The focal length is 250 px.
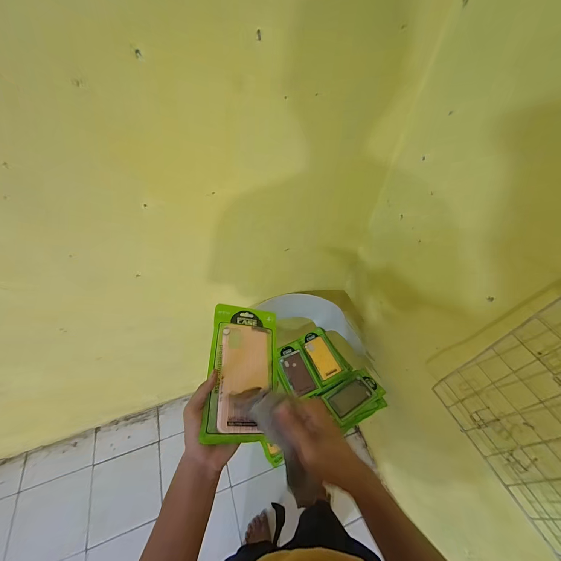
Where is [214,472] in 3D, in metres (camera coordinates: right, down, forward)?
(-0.090, 0.259, 0.344)

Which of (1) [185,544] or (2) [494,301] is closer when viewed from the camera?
(1) [185,544]

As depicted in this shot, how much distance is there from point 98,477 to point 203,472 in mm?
1383

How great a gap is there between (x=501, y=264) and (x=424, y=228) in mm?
205

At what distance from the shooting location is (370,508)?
28.5 cm

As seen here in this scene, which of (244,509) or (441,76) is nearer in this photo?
(441,76)

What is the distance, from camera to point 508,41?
43.0cm

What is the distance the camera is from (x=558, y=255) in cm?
42.1

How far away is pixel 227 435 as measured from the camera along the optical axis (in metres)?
0.35

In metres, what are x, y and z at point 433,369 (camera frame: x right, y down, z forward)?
(0.463, 0.268, 0.770)

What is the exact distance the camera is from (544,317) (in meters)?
0.46

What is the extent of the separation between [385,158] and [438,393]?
66.8cm

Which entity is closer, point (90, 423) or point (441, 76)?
point (441, 76)

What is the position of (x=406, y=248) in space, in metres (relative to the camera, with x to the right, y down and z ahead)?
(0.371, -0.094, 0.751)

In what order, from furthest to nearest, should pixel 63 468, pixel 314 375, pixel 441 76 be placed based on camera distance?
pixel 63 468 > pixel 314 375 > pixel 441 76

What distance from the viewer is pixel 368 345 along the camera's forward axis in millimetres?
1084

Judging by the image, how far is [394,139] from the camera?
0.67 m

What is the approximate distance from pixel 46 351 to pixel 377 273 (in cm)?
149.9

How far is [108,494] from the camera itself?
1.21 m

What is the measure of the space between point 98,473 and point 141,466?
0.19 m

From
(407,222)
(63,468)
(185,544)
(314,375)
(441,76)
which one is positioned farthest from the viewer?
(63,468)

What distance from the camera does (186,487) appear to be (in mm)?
328

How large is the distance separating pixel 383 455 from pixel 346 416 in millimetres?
556
